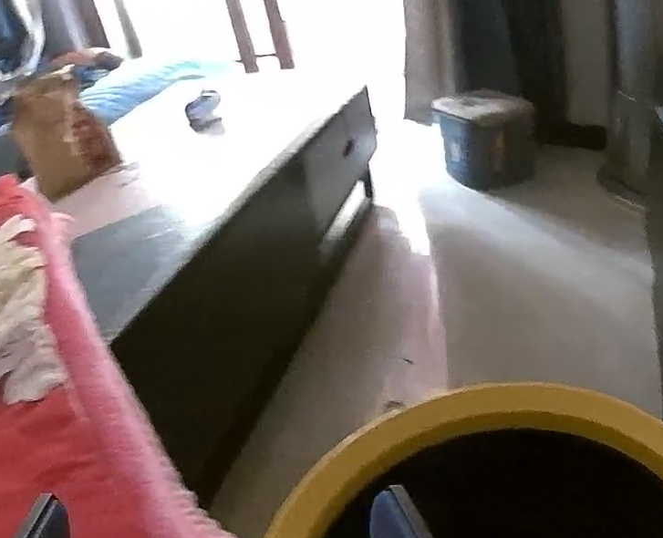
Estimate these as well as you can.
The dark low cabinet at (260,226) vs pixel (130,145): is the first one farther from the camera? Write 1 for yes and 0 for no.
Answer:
0
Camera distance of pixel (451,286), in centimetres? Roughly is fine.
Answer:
~133 centimetres.
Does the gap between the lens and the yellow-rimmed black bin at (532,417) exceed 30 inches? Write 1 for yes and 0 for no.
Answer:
0
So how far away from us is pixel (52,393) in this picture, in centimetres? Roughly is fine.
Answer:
~28 centimetres.
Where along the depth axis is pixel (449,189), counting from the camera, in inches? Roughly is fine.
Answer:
~70 inches.
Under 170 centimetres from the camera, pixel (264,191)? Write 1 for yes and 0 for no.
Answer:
1
